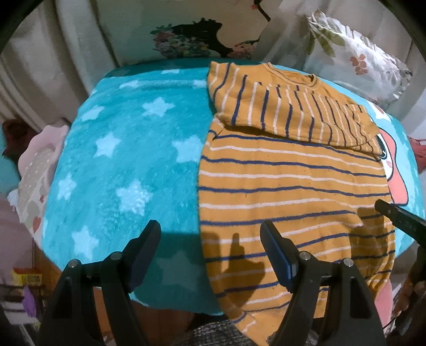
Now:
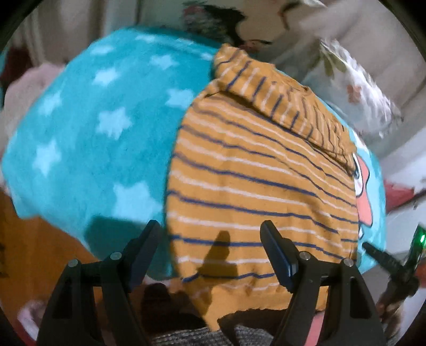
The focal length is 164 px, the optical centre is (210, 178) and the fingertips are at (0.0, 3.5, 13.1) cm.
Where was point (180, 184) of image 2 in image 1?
[214, 247]
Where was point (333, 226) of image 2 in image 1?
[368, 230]
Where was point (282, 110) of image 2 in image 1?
[297, 124]
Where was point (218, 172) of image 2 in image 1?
[247, 223]
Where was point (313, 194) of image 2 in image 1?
[344, 211]
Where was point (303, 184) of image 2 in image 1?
[332, 205]
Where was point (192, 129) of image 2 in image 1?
[211, 185]
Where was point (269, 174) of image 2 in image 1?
[296, 209]
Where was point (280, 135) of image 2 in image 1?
[300, 152]
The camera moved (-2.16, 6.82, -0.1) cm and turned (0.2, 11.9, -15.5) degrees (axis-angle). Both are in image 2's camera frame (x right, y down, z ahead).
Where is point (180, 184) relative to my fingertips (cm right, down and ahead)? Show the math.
Match in image 1: (214, 247)
Lens distortion: too large to triangulate
Depth ≈ 17.6 cm
Right of the camera = (x - centre x) · depth / focal length = (180 - 210) · 17.6 / 164 = -3.2 cm
Down from the camera = (y - centre y) · depth / focal length = (184 - 178) · 17.6 / 164 = 0.6 cm
Offset = (right, down, depth) - fingertips = (-3.2, 0.6, 17.6) - (0.0, 3.5, 13.1) = (-3.2, -2.9, 4.5) cm
Between the fingers? no
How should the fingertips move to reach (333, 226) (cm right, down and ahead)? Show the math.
Match in image 1: (368, 230)
Lens distortion: too large to triangulate
Depth ≈ 21.2 cm
Right of the camera ≈ 20.9 cm
Down from the camera ≈ 8.2 cm
Offset = (right, down, depth) - fingertips = (20.9, 8.2, 21.2) - (0.0, 3.5, 13.1) = (20.9, 4.7, 8.1) cm
Between the fingers? no
